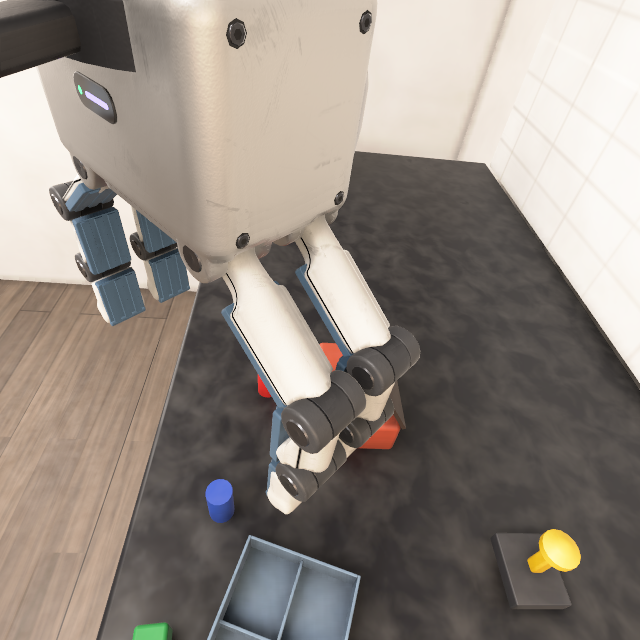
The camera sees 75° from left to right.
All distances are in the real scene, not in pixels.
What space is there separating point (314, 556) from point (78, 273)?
2.00m

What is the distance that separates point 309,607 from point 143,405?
1381 millimetres

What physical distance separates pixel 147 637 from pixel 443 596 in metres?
0.29

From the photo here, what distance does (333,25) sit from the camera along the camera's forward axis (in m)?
0.09

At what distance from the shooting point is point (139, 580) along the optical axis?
0.42 meters

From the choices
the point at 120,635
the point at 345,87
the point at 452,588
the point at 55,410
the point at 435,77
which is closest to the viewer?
the point at 345,87

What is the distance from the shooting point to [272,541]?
1.507 ft

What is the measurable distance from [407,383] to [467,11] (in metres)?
1.31

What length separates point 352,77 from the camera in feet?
0.32

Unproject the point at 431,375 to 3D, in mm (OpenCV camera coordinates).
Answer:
(174, 86, 651)

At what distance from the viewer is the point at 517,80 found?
123.0cm

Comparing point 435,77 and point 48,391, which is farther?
point 48,391

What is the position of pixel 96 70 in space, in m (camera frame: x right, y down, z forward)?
(-0.050, -0.056, 0.093)

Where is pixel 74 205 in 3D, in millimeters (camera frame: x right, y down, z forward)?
(-97, -45, 165)

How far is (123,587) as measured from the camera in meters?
0.42

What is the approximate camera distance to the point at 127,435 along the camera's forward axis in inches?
60.11

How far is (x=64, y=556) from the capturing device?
4.061 ft

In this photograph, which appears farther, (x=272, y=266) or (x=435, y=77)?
(x=435, y=77)

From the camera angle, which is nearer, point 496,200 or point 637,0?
point 637,0

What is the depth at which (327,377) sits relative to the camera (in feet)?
0.38

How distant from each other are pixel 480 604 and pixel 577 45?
1.02 m

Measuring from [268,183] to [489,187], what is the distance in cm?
120.1

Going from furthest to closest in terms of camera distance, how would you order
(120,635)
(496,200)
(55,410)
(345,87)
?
(55,410) > (496,200) > (120,635) > (345,87)
